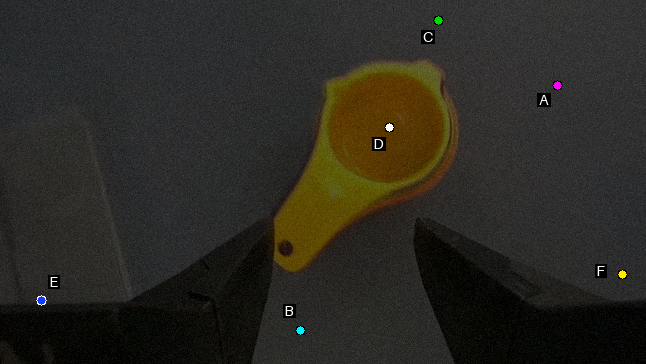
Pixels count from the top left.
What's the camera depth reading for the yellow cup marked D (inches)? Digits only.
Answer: 8.0
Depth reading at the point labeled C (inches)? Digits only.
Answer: 9.9
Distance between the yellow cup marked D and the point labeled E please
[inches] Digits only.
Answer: 11.5
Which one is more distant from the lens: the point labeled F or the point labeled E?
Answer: point labeled E
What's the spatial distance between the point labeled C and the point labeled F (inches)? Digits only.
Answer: 8.5
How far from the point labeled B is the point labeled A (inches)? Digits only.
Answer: 10.0
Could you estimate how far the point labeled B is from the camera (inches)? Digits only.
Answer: 9.1
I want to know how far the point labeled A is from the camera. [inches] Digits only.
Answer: 9.3
